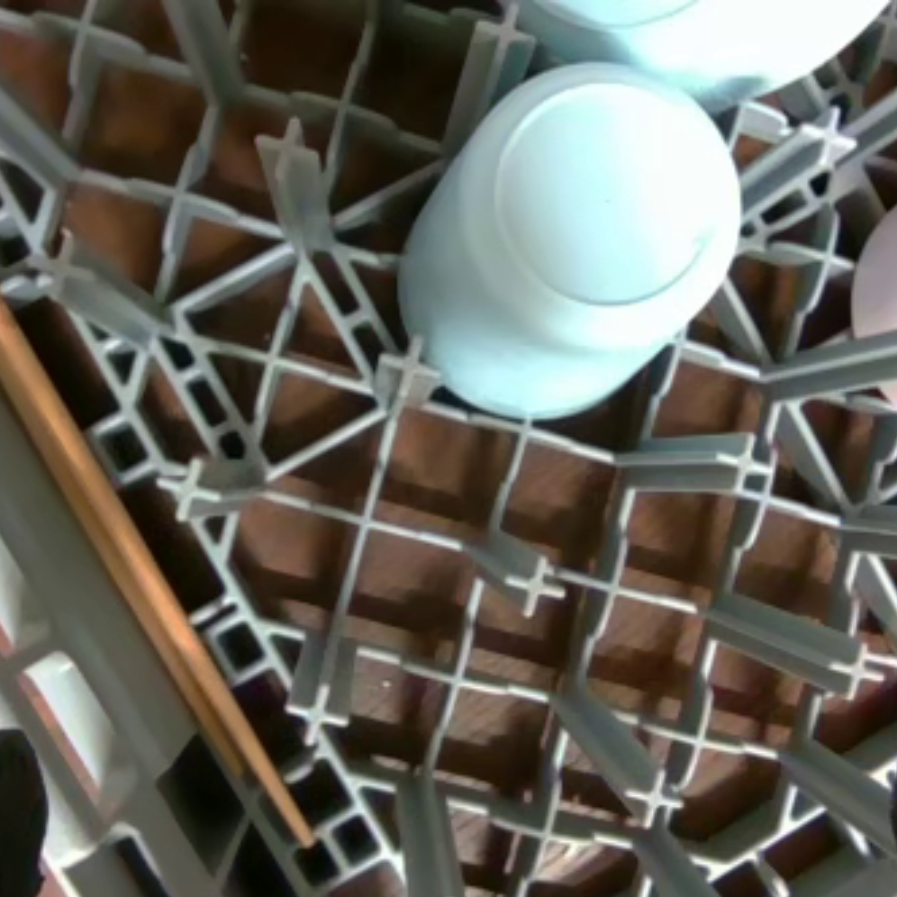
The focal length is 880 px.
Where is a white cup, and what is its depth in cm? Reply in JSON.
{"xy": [574, 239], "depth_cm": 16.9}
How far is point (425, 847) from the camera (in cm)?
22.2
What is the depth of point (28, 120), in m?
0.216
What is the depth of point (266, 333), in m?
0.266
